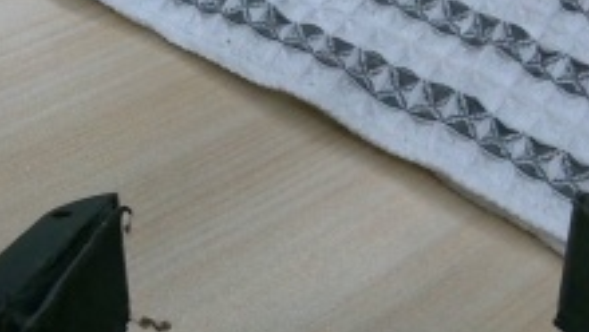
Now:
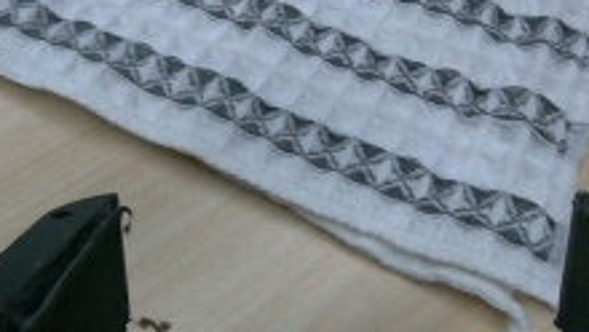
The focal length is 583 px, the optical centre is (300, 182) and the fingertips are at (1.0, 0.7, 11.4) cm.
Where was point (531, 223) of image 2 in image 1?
out of view
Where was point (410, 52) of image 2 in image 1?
out of view
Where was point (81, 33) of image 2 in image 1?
[311, 37]
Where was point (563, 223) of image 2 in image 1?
out of view
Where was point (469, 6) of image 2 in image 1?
out of view
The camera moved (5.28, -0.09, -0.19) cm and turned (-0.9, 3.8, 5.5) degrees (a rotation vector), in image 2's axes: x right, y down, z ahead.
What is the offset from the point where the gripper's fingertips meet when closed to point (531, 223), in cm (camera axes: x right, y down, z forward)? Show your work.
In image 1: out of view, so can't triangulate
Estimated depth: about 14.8 cm
Right of the camera = (x - centre x) * depth / focal length = (531 - 300) * 14.8 / 583 = 5.9 cm
Down from the camera = (y - centre y) * depth / focal length = (223 - 182) * 14.8 / 583 = 1.0 cm
From the fingertips = (right, down, depth) - fingertips = (5.9, 1.0, 14.8) - (1.0, 0.7, 11.4) = (4.9, 0.3, 3.4) cm
Would closing now pinch that exact spot? no
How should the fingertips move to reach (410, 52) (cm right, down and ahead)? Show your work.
In image 1: out of view, so can't triangulate
Estimated depth: about 17.7 cm
Right of the camera = (x - centre x) * depth / focal length = (410 - 300) * 17.7 / 583 = 3.3 cm
Down from the camera = (y - centre y) * depth / focal length = (52 - 182) * 17.7 / 583 = -3.9 cm
From the fingertips = (right, down, depth) - fingertips = (3.3, -3.9, 17.7) - (1.0, 0.7, 11.4) = (2.3, -4.6, 6.3) cm
Would closing now pinch that exact spot? no
